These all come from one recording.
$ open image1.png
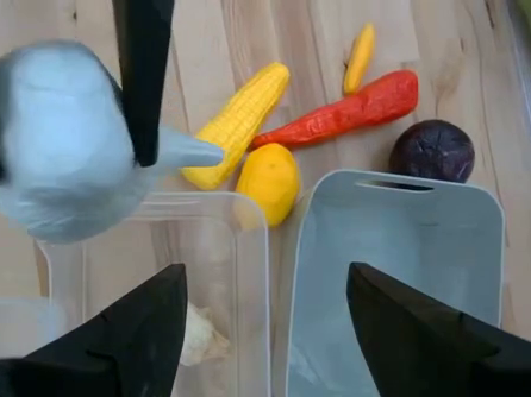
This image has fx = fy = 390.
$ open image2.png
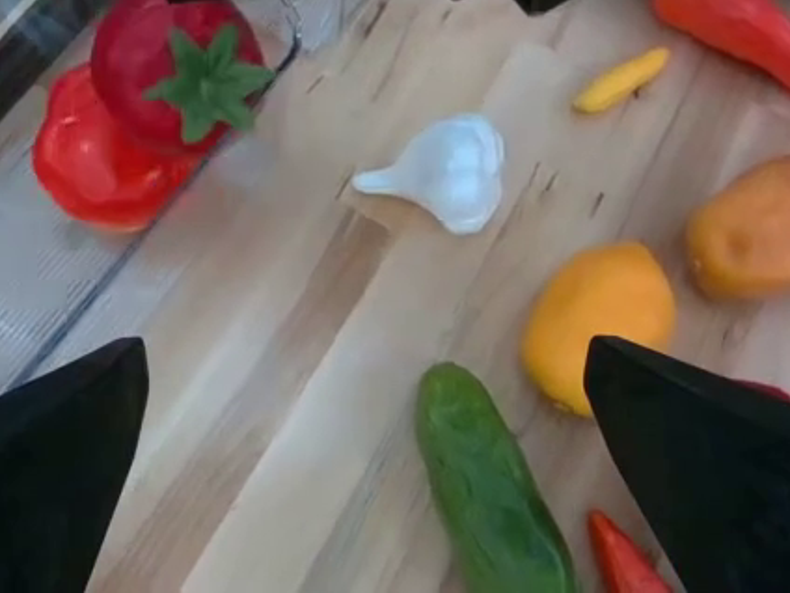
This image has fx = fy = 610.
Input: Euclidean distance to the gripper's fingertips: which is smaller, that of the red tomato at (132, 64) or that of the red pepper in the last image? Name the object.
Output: the red tomato
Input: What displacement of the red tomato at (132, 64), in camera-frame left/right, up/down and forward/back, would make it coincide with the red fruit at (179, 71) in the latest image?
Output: 1.7 centimetres to the right, then 0.3 centimetres down, then 0.1 centimetres back
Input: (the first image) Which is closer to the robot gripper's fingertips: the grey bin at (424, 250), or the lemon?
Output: the lemon
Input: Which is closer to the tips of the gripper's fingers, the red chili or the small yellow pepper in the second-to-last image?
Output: the red chili
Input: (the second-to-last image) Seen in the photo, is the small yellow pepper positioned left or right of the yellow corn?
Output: right
